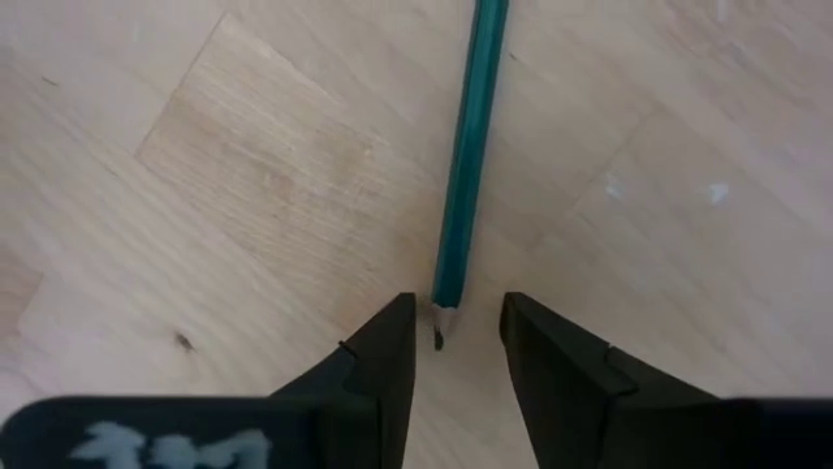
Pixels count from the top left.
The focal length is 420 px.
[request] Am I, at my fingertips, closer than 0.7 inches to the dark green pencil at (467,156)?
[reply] nope
